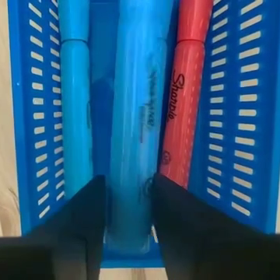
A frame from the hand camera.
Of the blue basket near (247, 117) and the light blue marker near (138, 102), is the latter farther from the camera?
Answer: no
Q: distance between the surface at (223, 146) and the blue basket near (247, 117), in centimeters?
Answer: 2.4 cm
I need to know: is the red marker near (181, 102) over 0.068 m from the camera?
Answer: yes
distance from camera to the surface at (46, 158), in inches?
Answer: 4.9 in
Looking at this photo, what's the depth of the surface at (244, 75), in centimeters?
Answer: 13.1 cm
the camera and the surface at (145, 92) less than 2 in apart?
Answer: no
